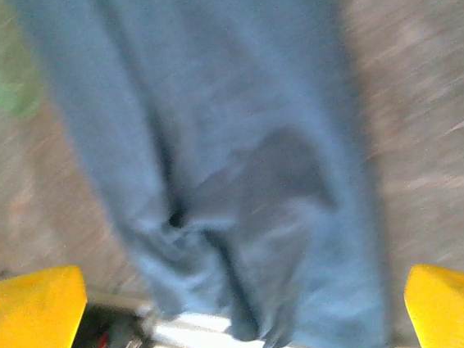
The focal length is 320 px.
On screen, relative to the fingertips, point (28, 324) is lower.
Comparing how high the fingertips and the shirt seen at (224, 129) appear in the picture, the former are lower.
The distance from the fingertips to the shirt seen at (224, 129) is 12.0 cm.
